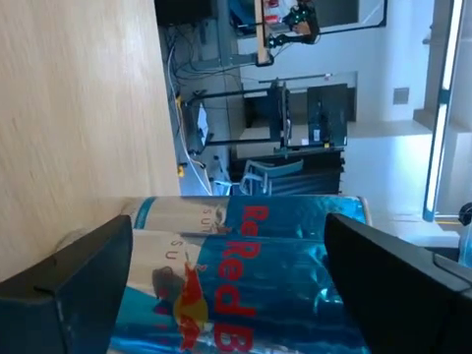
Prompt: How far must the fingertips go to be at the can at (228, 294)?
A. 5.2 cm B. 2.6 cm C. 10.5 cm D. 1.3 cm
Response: B.

